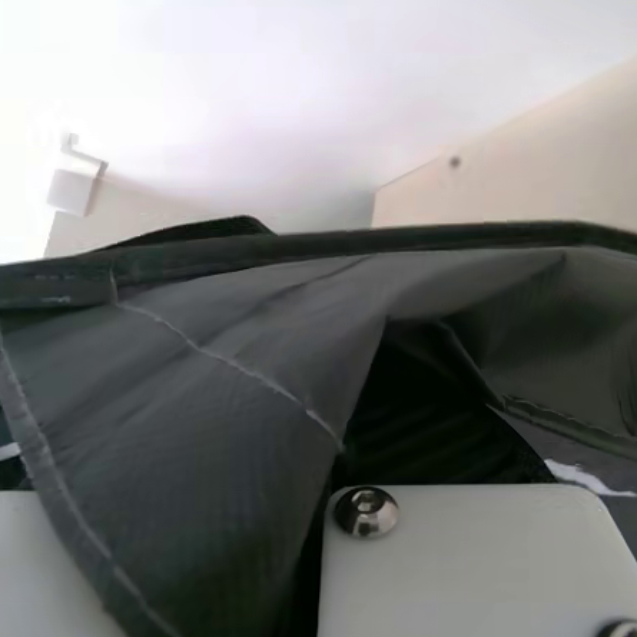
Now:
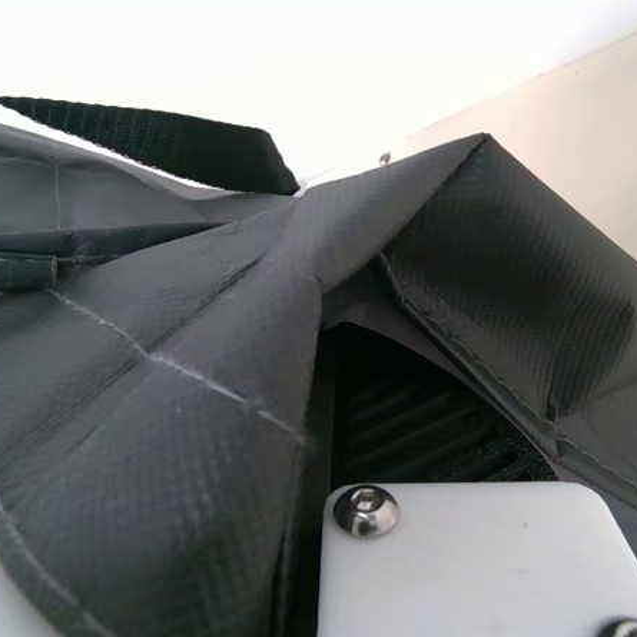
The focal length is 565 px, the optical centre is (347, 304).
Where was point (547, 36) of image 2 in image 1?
[614, 43]
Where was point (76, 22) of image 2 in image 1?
[193, 48]
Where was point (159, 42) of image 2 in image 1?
[263, 63]
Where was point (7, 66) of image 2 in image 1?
[123, 92]
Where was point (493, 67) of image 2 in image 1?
[562, 75]
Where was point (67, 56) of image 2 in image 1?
[178, 81]
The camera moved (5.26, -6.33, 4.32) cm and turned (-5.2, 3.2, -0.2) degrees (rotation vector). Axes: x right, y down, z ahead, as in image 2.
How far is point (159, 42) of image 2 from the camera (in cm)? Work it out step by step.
Match in image 1: (263, 63)
Lens distortion: small
Corrected for the turn = (263, 63) rotated by (5.2, -3.2, 0.2) degrees = (227, -3)
Disparity in x = 227 − 159 = 68 px
Pixels from centre = 227 − 347 = -120 px
Depth = (focal length × move right − pixels from centre × move ahead) / disparity = (565 × 5.26 − (-120) × 4.32) / 68 = (2971.9 − (-518.4)) / 68 = 3490.3 / 68 = 51.3 cm
